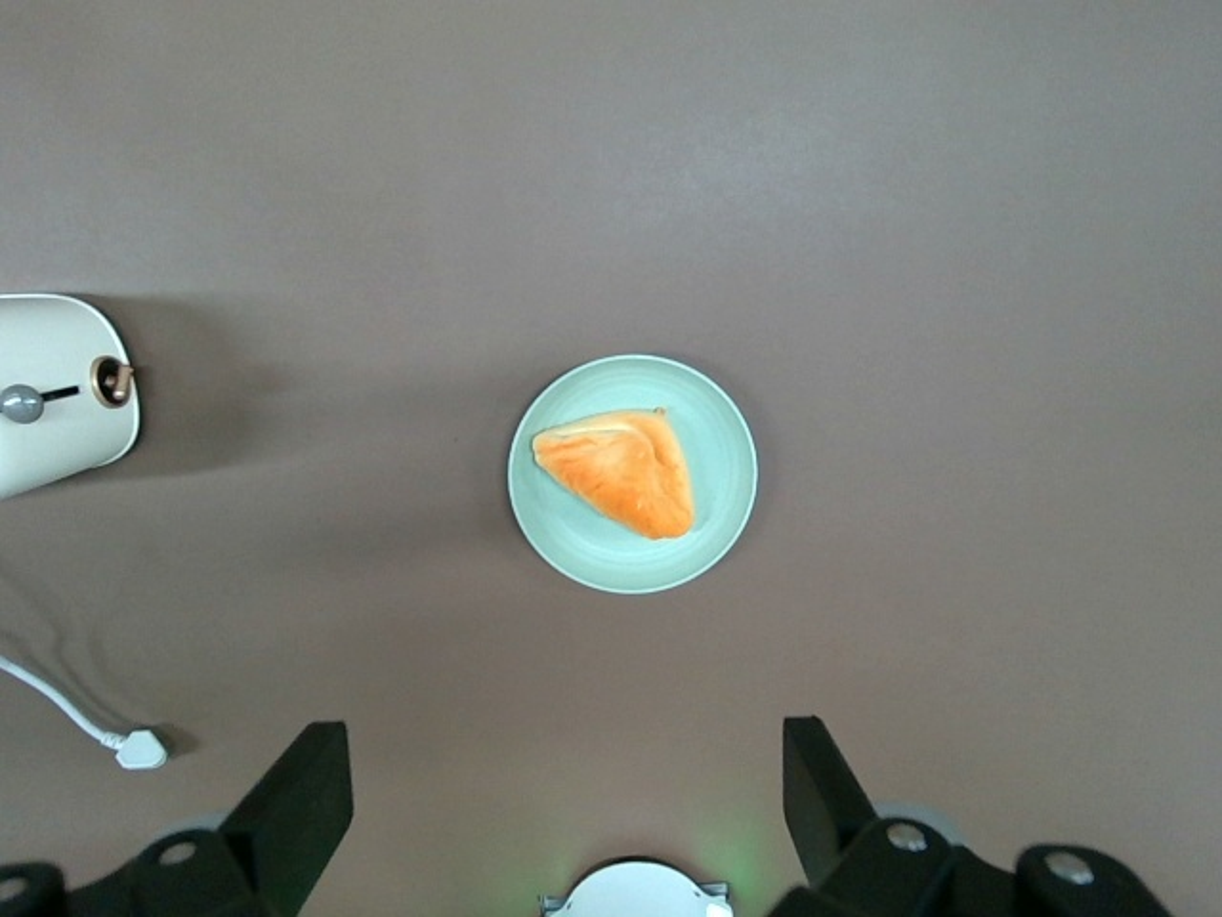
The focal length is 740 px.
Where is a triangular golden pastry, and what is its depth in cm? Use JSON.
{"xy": [615, 472], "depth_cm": 56.9}
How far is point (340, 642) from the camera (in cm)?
65.3
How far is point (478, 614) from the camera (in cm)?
64.7
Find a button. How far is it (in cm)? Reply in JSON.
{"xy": [21, 404], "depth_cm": 45.0}
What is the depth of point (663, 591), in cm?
64.3
